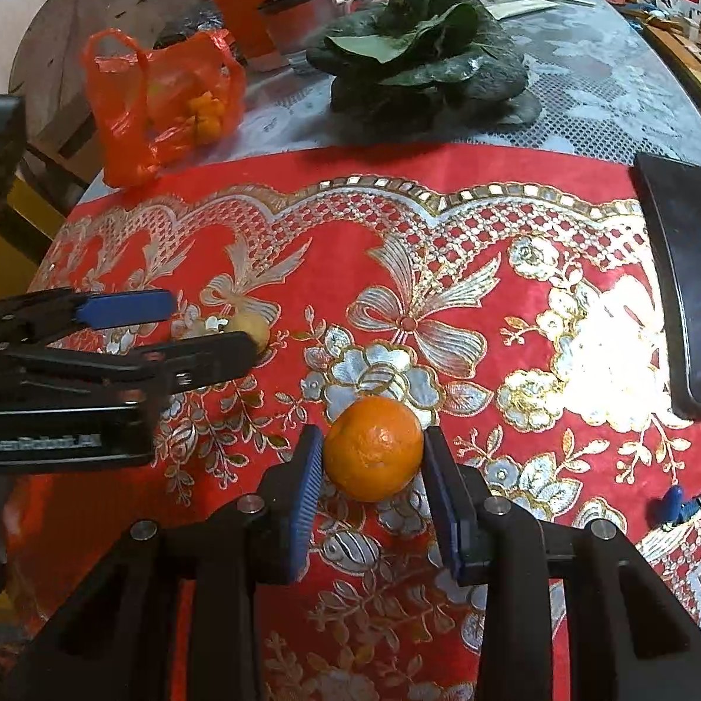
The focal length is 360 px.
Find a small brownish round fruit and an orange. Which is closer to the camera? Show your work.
Small brownish round fruit: at (248, 322), depth ~ 17.0 cm
Orange: at (372, 452), depth ~ 10.2 cm
Depths: 10.2 < 17.0
Closer to the camera: orange
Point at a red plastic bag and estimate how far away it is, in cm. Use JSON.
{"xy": [156, 104], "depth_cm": 33.1}
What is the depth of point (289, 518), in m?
0.08
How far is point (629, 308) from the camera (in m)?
0.14
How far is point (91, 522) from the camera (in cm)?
17.4
